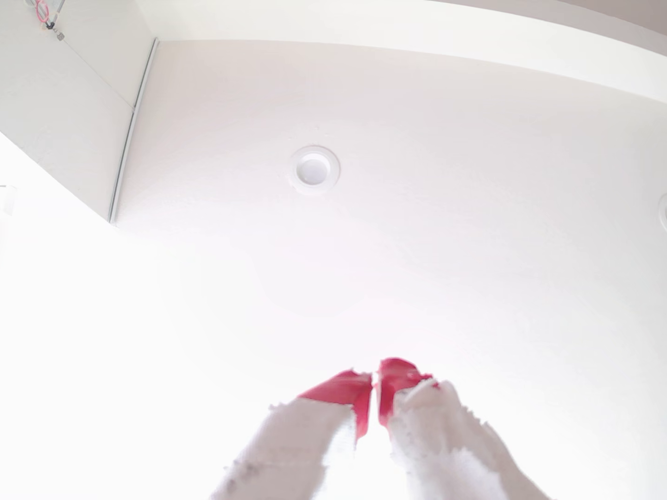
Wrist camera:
Checking: how far is the spot at pixel (215, 86) from my camera right now? Round it.
103 cm
Depth of the spot at pixel (535, 402) from the viewer? Round it.
88 cm
depth of the spot at pixel (583, 146)
Round it.
100 cm
What distance is the spot at pixel (663, 231) from the camera at? Round it.
96 cm
Give me the depth of the spot at pixel (410, 321). Round it.
91 cm
The spot at pixel (238, 56) is how far from the camera? Round it.
105 cm
What distance is the spot at pixel (85, 311) from the camera at? Round it.
92 cm
Now find how far the spot at pixel (410, 321) is from the spot at pixel (215, 86). Round it.
56 cm
